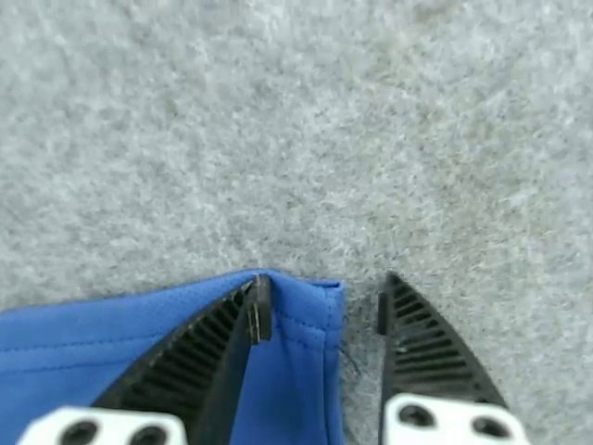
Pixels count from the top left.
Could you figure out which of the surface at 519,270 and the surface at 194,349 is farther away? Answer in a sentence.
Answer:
The surface at 519,270 is more distant.
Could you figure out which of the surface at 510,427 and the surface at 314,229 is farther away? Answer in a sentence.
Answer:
The surface at 314,229 is more distant.
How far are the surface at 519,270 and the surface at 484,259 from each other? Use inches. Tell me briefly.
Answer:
0.5 inches
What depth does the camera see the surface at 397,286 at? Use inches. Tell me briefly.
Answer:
About 4.5 inches.
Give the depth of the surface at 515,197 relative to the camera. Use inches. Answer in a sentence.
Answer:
The surface at 515,197 sits about 5.0 inches away.
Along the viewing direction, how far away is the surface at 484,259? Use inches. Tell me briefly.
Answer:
Around 5.1 inches.
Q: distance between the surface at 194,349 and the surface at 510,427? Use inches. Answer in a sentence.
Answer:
My estimate is 2.5 inches.
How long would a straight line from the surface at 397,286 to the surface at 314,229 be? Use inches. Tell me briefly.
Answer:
About 1.1 inches apart.
